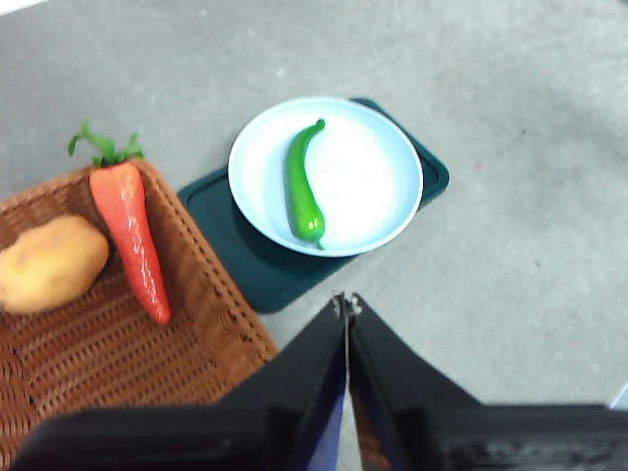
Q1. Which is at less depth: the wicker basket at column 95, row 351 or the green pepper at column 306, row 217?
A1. the wicker basket

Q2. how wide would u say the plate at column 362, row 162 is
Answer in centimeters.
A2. 20.2cm

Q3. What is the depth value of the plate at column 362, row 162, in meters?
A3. 0.558m

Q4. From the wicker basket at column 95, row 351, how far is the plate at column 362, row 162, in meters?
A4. 0.318m

